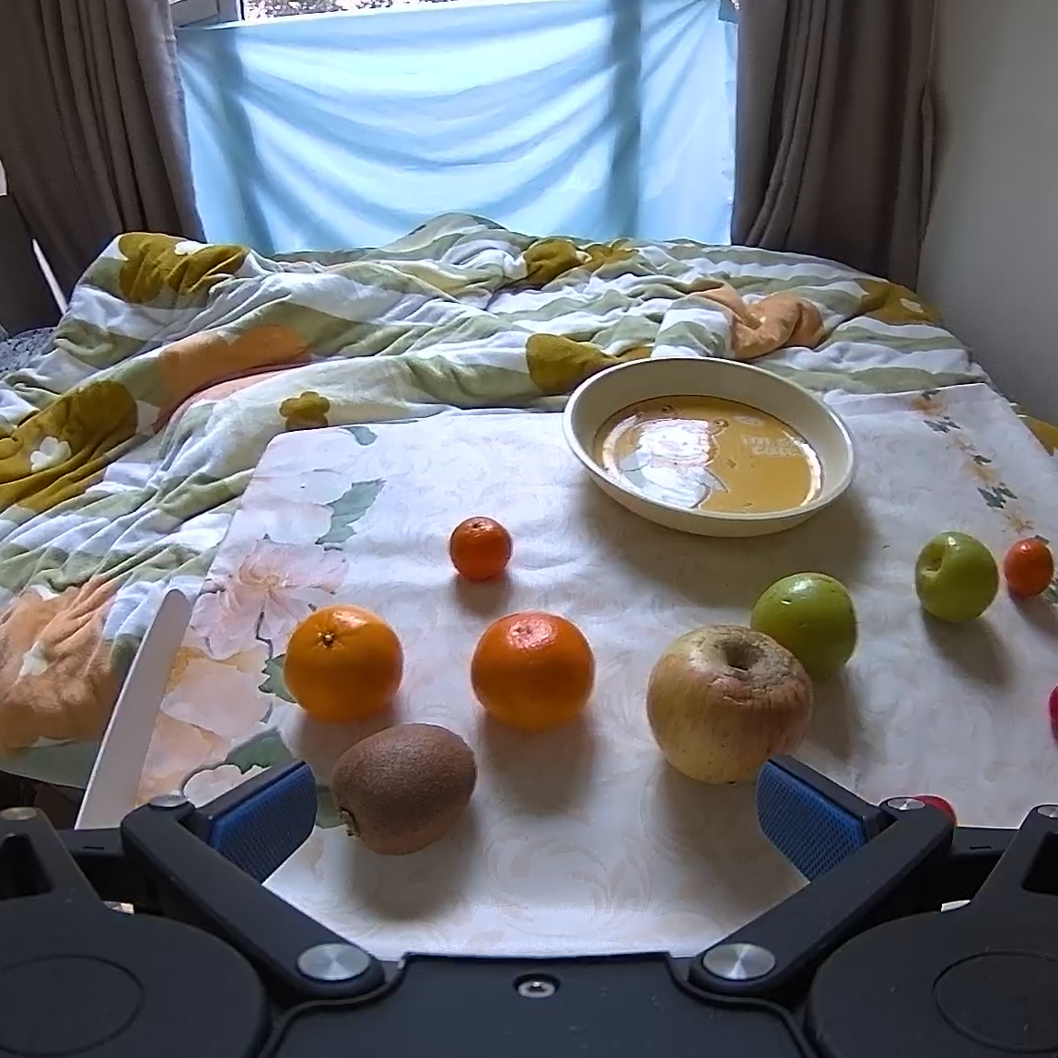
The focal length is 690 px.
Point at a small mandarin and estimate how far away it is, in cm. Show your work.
Location: (480, 548)
Edge pixels: (480, 516), (480, 582)
Span in the image = 582 - 516 = 66 px
Physical span ≈ 3.7 cm
Depth = focal length * physical span / span in the image = 690 * 3.7 / 66 = 38.7 cm
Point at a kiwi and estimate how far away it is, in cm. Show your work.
Location: (404, 787)
Edge pixels: (380, 732), (437, 840)
Span in the image = sqrt((437 - 380)^2 + (840 - 732)^2) = 122 px
Physical span ≈ 5.1 cm
Depth = focal length * physical span / span in the image = 690 * 5.1 / 122 = 28.8 cm
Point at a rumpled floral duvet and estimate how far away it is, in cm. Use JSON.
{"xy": [169, 380], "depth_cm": 87.5}
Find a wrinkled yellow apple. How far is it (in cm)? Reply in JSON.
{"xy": [728, 703], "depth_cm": 26.0}
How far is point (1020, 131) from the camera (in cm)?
77.1
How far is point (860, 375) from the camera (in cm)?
91.4
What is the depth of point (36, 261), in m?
1.18
